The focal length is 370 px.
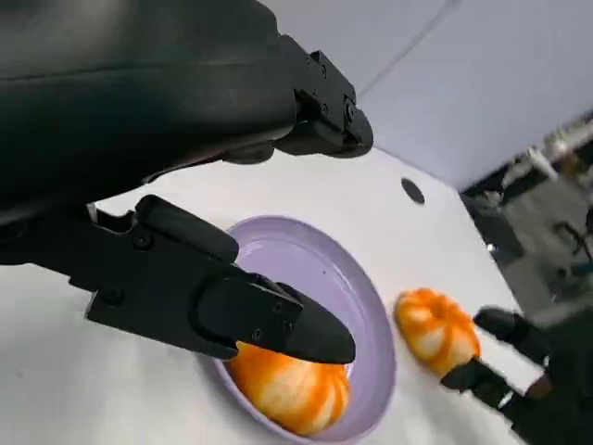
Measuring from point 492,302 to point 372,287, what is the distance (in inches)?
12.20

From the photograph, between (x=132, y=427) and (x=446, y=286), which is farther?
(x=446, y=286)

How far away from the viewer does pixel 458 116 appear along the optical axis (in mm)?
621

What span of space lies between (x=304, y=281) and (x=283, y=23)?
0.33m

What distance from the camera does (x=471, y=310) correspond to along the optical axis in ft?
1.75

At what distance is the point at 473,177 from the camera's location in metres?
0.76

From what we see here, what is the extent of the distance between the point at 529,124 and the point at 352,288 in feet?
1.68

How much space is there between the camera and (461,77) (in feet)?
1.83

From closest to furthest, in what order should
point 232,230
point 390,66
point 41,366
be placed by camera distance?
point 41,366, point 232,230, point 390,66

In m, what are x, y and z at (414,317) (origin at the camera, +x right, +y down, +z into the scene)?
(0.122, 0.102, 0.394)

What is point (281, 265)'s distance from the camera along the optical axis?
0.36 m

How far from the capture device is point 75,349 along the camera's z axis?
8.78 inches

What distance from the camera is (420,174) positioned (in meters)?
0.72

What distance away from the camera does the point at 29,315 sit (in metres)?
0.22

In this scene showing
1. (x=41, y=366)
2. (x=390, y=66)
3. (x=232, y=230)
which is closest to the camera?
(x=41, y=366)

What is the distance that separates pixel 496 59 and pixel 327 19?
268mm

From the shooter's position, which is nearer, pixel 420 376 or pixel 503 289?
pixel 420 376

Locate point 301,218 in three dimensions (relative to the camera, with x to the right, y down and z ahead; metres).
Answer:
(0.000, -0.007, 0.427)

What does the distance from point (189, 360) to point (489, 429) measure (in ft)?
1.14

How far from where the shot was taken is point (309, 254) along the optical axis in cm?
39.1

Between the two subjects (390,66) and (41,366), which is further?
(390,66)

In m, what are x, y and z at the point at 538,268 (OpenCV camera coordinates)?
(1.706, 0.321, 2.600)

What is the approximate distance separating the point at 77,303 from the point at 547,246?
316.8 cm
